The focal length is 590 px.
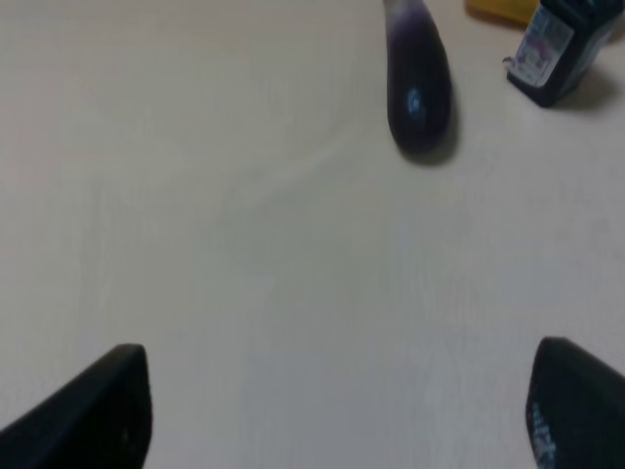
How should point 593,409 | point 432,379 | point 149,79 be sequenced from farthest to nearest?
point 149,79
point 432,379
point 593,409

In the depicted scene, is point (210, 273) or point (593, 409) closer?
point (593, 409)

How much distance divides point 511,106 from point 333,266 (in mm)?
168

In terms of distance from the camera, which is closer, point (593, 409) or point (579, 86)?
point (593, 409)

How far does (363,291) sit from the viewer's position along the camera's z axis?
0.33 metres

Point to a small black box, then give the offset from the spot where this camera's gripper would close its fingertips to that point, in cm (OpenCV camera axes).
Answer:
(562, 49), offset (13.9, -13.9, 22.3)

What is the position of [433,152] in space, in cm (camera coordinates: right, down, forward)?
(7.4, -5.5, 38.3)

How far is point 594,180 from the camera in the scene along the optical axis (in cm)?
37.1

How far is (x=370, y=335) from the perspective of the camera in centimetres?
32.1

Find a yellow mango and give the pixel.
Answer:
(499, 9)

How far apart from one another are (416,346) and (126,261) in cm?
17.1

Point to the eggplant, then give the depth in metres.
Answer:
(418,82), 0.348 metres

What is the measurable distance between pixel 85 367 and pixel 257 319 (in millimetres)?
92

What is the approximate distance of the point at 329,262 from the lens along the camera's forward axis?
344 mm

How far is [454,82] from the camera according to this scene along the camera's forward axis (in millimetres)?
410

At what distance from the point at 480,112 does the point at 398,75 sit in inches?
2.97

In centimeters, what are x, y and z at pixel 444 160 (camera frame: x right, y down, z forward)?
(8.1, -4.9, 38.0)

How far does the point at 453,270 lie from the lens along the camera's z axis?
0.34 meters

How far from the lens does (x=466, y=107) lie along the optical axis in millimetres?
400

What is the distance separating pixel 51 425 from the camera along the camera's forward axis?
0.09 metres
